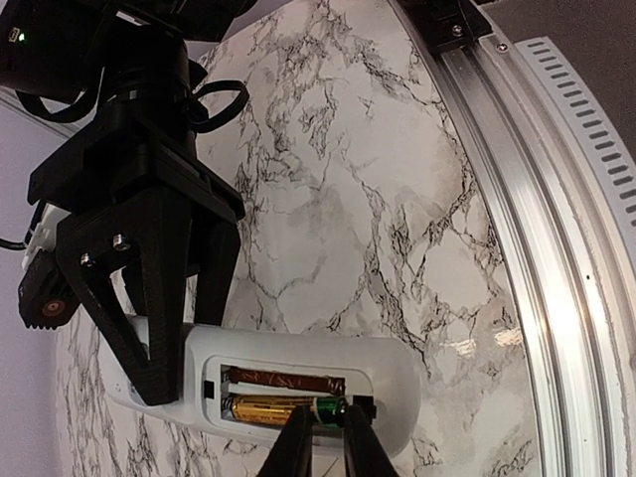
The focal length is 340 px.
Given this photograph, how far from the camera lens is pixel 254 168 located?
335 mm

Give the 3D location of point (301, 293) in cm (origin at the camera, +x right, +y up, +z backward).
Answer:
(-1.8, -3.8, -26.6)

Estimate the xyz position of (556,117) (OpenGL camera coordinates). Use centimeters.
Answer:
(18.1, 10.0, -20.6)

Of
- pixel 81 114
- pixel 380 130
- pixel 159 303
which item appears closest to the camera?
pixel 159 303

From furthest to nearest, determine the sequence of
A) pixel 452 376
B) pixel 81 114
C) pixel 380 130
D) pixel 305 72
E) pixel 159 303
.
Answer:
pixel 305 72
pixel 380 130
pixel 452 376
pixel 81 114
pixel 159 303

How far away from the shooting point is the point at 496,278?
201mm

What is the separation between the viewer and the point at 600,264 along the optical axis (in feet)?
0.551

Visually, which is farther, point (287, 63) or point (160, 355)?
point (287, 63)

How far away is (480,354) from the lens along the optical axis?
192 mm

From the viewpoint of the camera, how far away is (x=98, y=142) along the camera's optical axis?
0.096 m

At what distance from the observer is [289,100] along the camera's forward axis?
345 mm

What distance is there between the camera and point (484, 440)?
0.565ft

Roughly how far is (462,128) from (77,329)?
1.980 ft

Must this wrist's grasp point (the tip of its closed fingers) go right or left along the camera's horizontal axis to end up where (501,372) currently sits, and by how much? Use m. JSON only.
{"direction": "right", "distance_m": 0.111}

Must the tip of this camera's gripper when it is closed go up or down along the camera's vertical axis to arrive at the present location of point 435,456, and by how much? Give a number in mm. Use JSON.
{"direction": "down", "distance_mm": 86}

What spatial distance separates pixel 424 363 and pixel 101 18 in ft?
0.897

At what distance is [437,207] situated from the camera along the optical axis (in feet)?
0.771

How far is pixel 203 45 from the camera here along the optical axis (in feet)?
1.636

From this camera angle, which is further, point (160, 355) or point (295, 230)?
point (295, 230)

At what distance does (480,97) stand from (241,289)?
0.878 ft

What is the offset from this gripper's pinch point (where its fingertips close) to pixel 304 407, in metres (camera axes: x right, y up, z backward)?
(-0.007, 0.007, 0.005)

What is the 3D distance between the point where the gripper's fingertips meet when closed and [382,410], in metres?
0.018

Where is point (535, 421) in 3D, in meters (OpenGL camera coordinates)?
(0.132, -0.110, -0.161)

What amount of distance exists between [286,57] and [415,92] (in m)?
0.196

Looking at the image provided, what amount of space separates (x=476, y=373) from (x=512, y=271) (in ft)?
0.230

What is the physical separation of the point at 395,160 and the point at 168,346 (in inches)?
8.62

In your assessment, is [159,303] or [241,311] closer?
[159,303]
